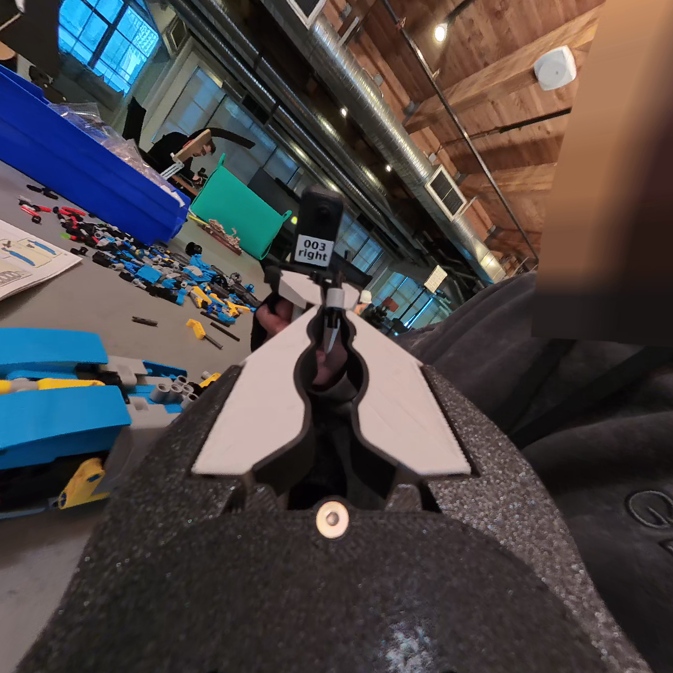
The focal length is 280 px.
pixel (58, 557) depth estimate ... 4.6 in.
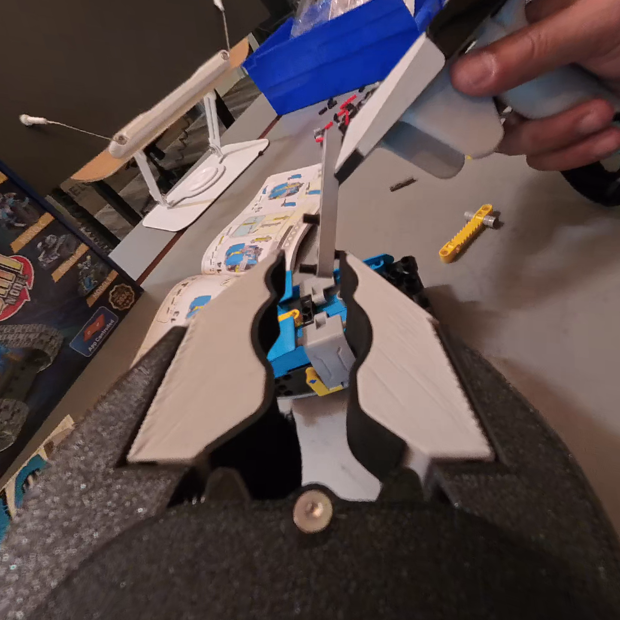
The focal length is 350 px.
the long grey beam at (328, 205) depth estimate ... 6.0 in.
